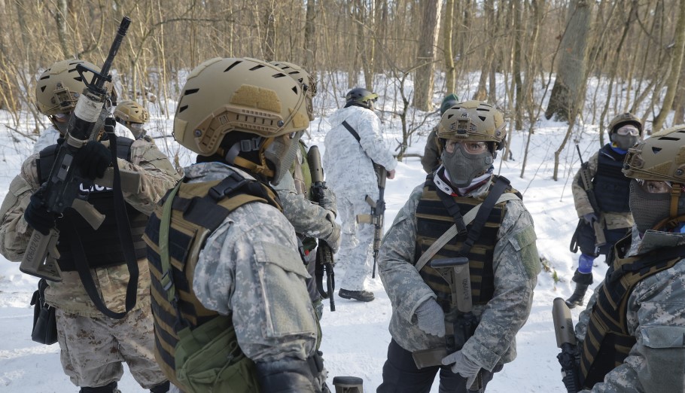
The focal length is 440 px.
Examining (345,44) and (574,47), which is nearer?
(574,47)

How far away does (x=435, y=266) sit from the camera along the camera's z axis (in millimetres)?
2070

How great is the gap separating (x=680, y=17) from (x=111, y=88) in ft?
24.1

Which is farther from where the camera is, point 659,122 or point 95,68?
point 659,122

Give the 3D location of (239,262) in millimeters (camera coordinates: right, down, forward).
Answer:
(-280, 179, 1188)

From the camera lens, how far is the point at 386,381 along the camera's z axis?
8.17ft

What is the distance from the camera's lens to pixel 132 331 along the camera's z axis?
2.48 meters

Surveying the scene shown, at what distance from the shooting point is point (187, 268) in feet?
4.27

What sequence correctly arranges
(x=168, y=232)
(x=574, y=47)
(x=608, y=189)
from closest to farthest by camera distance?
(x=168, y=232) → (x=608, y=189) → (x=574, y=47)

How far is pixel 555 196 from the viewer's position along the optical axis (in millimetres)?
7516

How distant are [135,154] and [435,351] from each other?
204cm

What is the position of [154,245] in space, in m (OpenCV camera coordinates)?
(-0.63, 0.17, 1.47)

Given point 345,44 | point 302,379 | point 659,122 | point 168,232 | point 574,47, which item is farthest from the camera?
point 345,44

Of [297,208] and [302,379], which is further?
[297,208]

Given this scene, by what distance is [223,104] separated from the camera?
142 cm

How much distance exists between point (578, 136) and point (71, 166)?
1131 centimetres

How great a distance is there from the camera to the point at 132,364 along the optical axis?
2535 mm

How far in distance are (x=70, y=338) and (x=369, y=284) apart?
10.6 feet

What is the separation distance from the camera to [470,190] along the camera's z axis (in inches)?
89.4

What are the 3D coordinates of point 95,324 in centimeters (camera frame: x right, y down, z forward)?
(-139, 72, 245)

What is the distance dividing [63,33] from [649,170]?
7.92 m

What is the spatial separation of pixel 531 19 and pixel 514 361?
7635 millimetres

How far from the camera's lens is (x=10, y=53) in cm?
900
